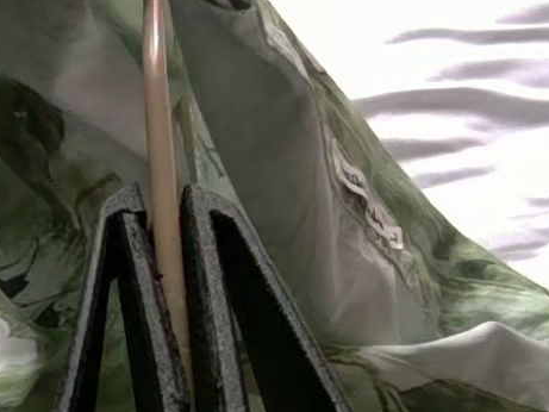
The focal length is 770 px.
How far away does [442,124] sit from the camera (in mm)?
497

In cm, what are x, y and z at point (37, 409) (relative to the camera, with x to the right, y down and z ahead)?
(-12.3, 10.6, 38.2)

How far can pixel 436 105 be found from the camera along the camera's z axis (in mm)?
508

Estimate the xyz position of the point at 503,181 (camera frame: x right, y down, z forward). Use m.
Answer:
(0.123, -0.013, 0.461)

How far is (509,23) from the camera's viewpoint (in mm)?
551

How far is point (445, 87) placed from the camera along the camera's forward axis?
517 millimetres

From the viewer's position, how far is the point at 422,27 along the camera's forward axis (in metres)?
0.561

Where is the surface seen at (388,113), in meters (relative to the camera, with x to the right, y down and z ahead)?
(0.068, -0.057, 0.508)

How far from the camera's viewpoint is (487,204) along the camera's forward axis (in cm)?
45.2

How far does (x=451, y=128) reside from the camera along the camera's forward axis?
0.494 m

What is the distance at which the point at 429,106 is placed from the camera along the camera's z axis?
0.508m

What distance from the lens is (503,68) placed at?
0.522 meters
